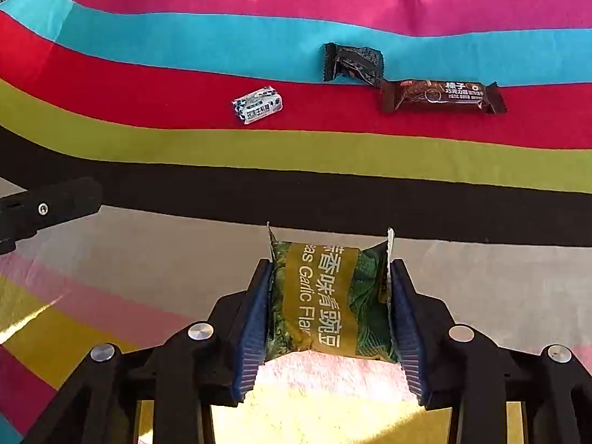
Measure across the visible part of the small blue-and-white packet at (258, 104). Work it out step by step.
True span ≈ 4.1 cm
Edge pixels: (235, 114), (280, 95)
Span in the image = √((280 - 235)² + (114 - 95)²) = 49 px
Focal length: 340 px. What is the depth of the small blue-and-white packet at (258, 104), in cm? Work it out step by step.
Distance from the camera = focal length × true span / span in the image = 340 × 4.1 / 49 = 28.4 cm
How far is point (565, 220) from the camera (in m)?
0.178
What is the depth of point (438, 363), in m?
0.071
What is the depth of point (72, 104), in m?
0.258
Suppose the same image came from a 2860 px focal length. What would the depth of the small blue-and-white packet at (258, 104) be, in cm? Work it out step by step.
Distance from the camera = focal length × true span / span in the image = 2860 × 4.1 / 49 = 239.3 cm
